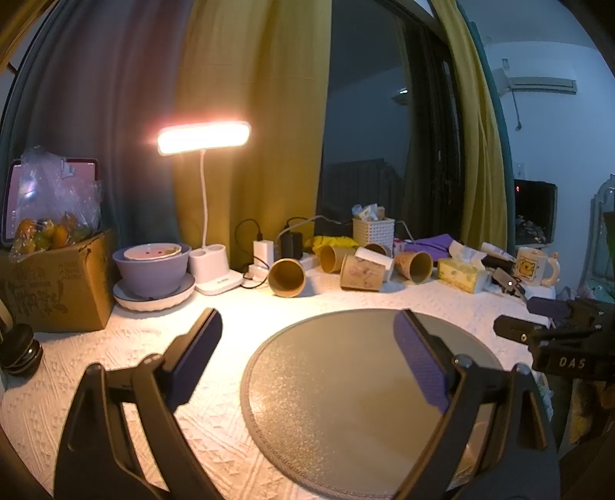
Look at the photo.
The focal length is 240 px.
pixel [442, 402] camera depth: 2 inches
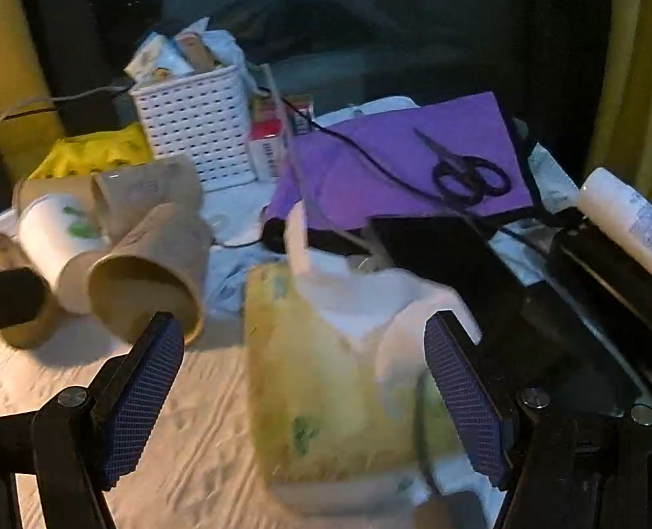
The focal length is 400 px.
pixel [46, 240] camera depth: 9 inches
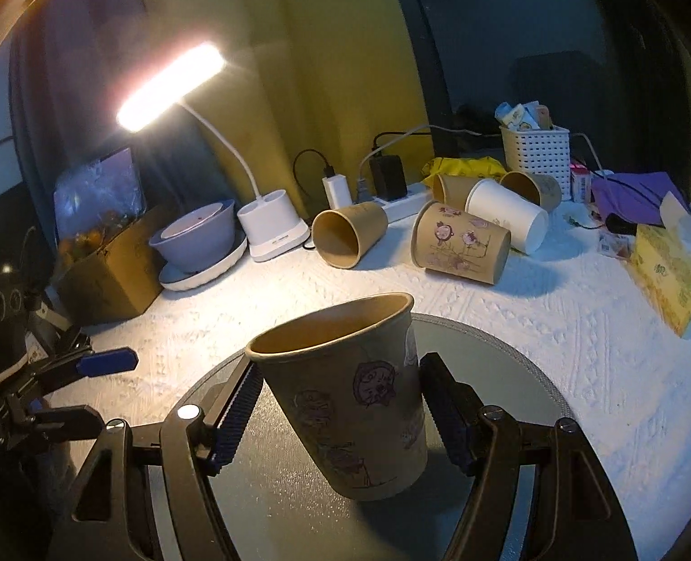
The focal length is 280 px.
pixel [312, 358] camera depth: 3 inches
